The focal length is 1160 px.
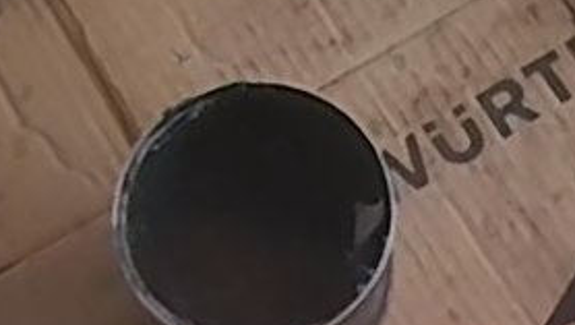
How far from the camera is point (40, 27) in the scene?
1.792ft

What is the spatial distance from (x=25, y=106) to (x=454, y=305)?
0.700 ft

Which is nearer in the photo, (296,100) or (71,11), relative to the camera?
(296,100)

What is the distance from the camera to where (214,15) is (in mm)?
540

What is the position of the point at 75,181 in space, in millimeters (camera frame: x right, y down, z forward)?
(-94, 8, 529)

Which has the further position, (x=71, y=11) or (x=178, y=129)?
(x=71, y=11)

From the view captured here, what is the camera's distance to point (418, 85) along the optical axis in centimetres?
52.7

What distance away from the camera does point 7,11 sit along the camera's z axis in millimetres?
550

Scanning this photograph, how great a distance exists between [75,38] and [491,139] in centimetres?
19.6

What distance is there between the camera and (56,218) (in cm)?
52.4

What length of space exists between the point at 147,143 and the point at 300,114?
0.189 ft

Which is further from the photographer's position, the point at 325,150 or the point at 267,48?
the point at 267,48

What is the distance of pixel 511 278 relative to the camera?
497 millimetres

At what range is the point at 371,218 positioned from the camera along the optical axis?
41.0 centimetres

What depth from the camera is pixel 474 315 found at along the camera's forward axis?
49.3cm

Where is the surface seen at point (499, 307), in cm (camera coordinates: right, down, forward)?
(9.1, 6.2, 49.2)

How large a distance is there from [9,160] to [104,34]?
2.80 inches

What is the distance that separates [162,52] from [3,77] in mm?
74

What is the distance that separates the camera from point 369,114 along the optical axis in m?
0.53

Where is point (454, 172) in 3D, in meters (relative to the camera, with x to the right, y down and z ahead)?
(0.074, 0.005, 0.514)
